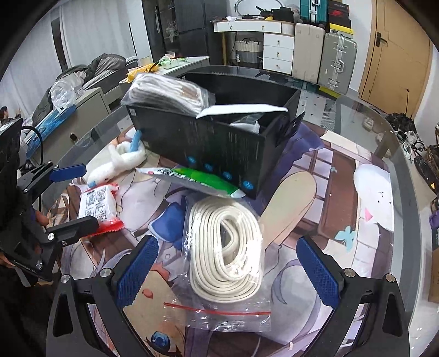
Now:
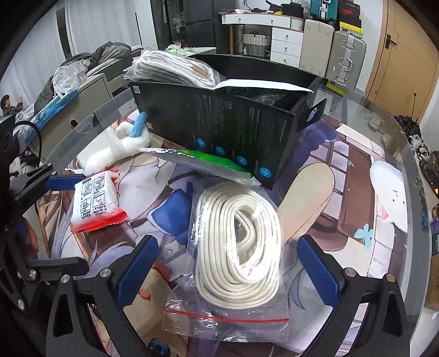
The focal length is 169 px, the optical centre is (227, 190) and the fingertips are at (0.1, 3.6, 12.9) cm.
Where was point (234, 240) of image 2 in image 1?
[220, 244]
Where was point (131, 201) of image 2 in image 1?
[133, 213]
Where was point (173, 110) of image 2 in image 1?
[166, 132]
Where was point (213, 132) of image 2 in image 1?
[201, 151]
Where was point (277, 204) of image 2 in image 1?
[259, 212]
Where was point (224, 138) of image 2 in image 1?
[211, 156]
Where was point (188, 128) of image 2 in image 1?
[180, 146]
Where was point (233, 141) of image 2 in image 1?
[219, 158]
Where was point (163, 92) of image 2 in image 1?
[156, 116]
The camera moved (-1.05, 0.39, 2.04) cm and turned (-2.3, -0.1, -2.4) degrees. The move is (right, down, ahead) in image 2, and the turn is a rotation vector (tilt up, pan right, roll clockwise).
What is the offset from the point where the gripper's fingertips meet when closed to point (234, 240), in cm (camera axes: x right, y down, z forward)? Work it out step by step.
Same point in image 1: (220, 244)
Lens distortion: small
Without the rotation = (220, 244) rotated by (2.3, 0.1, 2.4) degrees = (218, 236)
Disparity in x = 218 - 234 = -16 px
Pixels from centre = 218 - 227 = -9 px
Depth = (focal length * move right - pixels from centre * move ahead) / disparity = (169 * (-1.05) - (-9) * 2.04) / (-16) = (-177.45 - (-18.36)) / (-16) = -159.09 / (-16) = 9.9 cm
Right of the camera = (x - centre x) * depth / focal length = (234 - 227) * 9.9 / 169 = 0.4 cm
Down from the camera = (y - centre y) * depth / focal length = (240 - 190) * 9.9 / 169 = 2.9 cm
Offset = (right, down, depth) - fingertips = (0.4, 2.9, 9.9) - (0.1, 3.6, 12.9) = (0.3, -0.7, -3.0) cm
Is that point where the fingertips would close? maybe
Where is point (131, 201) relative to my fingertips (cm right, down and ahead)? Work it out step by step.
Same point in image 1: (133, 213)
Lens distortion: too large to triangulate
Estimated depth ≈ 13.5 cm
Right of the camera ≈ -8.8 cm
Down from the camera ≈ 1.0 cm
Offset = (right, down, depth) - fingertips = (-8.8, 1.0, 13.5) - (0.1, 3.6, 12.9) = (-8.9, -2.6, 0.6) cm
Is that point where the fingertips would close? no
